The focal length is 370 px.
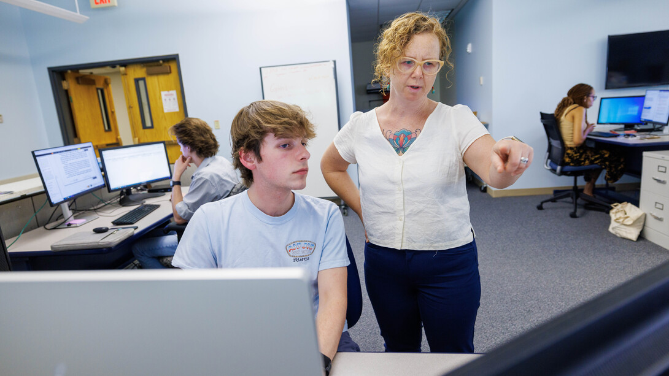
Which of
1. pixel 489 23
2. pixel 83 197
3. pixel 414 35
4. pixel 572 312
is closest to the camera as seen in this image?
pixel 572 312

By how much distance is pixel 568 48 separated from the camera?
4062 mm

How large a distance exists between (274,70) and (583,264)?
357 cm

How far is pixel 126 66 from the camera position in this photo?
4.62 meters

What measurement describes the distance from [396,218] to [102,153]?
7.16 feet

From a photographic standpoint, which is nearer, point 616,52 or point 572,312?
point 572,312

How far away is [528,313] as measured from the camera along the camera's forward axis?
2.06m

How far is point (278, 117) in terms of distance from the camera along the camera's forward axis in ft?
3.44

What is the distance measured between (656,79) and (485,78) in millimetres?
1714

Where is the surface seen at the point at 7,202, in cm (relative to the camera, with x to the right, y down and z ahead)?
(-170, 8, 191)

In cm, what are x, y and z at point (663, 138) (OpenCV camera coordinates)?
(287, -43, 321)

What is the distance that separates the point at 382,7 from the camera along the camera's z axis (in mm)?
5215

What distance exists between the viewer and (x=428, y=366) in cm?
73

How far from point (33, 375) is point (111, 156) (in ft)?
7.87

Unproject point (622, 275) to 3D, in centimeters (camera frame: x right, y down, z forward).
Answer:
(186, 56, 237)

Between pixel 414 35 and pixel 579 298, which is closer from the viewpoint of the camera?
pixel 414 35

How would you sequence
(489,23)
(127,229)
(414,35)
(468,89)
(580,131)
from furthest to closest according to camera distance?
(468,89), (489,23), (580,131), (127,229), (414,35)

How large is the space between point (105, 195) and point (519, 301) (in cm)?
288

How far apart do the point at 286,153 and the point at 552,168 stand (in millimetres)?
3598

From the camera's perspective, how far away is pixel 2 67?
4312 millimetres

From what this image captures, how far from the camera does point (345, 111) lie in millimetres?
4473

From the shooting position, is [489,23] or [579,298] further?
[489,23]

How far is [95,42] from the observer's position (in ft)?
14.8
